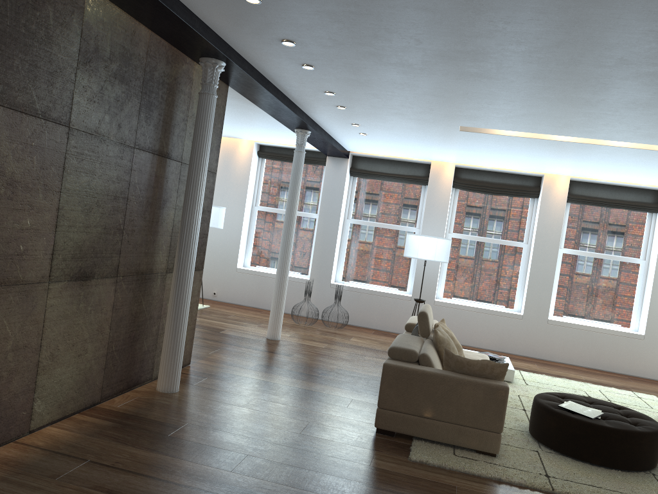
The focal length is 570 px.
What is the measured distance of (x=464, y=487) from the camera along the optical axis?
386 centimetres

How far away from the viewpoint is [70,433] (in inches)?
150

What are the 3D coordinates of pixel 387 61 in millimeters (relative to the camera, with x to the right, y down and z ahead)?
(471, -1485, 4565)

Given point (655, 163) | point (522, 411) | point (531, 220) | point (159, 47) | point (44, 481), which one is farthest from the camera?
point (531, 220)

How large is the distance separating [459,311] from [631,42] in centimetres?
654

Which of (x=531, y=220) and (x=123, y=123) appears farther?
(x=531, y=220)

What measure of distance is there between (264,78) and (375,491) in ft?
12.8

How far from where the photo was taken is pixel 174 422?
427 centimetres

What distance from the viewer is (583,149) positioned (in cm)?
688

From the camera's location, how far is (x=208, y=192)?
5.75 meters

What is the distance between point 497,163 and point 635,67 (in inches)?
194

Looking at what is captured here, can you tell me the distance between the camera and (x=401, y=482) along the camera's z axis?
3790mm

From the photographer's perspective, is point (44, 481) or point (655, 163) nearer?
point (44, 481)

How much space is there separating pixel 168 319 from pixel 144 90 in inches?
75.5

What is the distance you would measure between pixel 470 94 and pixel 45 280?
381 cm

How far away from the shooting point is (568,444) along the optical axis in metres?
4.69

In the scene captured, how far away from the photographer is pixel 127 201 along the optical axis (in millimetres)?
4396

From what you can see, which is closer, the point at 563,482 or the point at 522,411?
the point at 563,482

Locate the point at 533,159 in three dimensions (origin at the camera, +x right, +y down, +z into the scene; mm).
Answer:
(2883, -1235, 8026)

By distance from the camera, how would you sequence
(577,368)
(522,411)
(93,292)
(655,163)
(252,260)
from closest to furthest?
1. (93,292)
2. (522,411)
3. (655,163)
4. (577,368)
5. (252,260)

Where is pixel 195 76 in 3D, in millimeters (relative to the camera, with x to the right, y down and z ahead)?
(-1205, -1536, 5150)

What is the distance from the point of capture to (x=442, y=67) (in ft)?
14.8

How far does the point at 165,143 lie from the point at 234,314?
16.3 ft
